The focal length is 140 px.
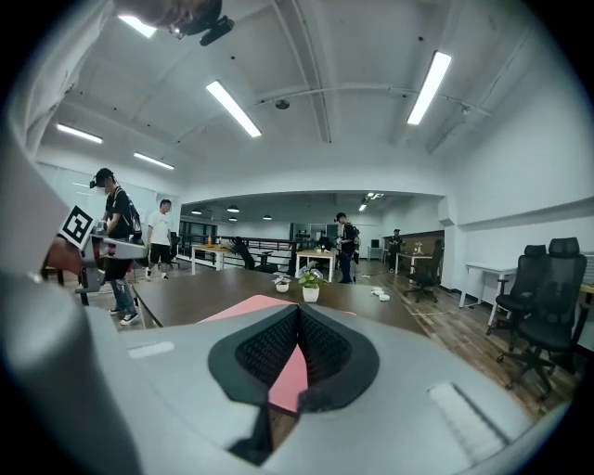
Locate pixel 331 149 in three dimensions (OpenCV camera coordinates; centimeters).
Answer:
(70.2, -187.6, 279.0)

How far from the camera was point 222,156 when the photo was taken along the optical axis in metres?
3.64

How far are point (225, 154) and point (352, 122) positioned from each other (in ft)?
11.65

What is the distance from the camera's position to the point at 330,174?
2.80 metres

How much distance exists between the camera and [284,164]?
309.4 centimetres

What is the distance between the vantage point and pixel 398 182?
7.902ft

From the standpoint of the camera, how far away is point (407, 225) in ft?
13.04

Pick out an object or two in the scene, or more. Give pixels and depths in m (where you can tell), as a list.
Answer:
- potted plant [311,284]: 0.553 m
- mat [250,309]

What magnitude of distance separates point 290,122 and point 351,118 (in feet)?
4.00

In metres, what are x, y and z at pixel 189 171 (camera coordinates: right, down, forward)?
(-4.043, -2.311, 4.074)

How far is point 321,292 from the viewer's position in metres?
0.70

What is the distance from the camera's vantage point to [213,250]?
2348 mm

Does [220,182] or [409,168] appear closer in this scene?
[409,168]

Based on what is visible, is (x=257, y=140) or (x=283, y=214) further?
(x=283, y=214)

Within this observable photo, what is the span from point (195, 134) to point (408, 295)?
20.093ft

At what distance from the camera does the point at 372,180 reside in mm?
2564

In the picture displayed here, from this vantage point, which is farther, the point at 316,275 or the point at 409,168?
the point at 409,168

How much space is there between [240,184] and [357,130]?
3074mm
